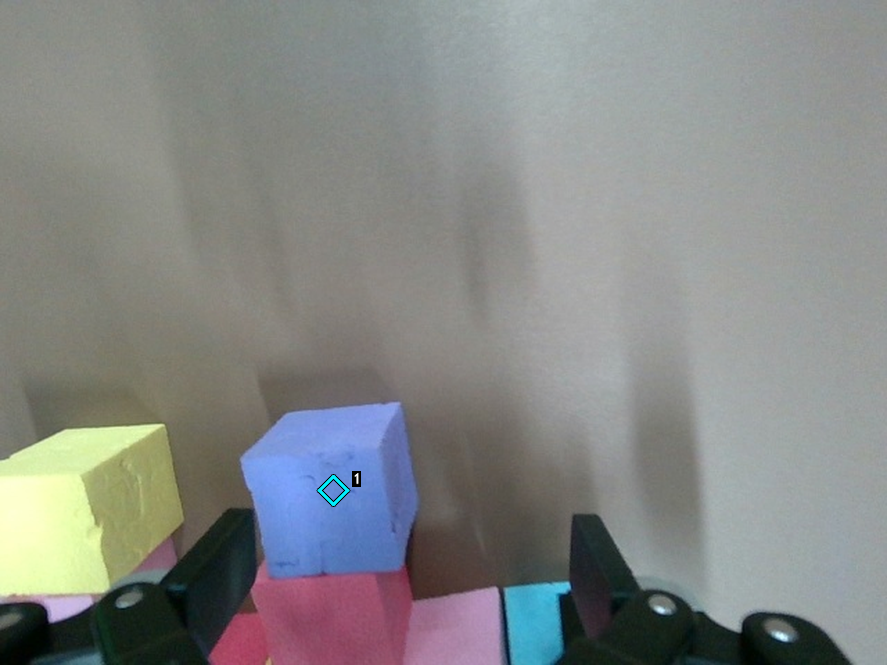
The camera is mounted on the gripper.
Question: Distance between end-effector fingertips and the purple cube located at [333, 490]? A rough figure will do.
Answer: 7 cm

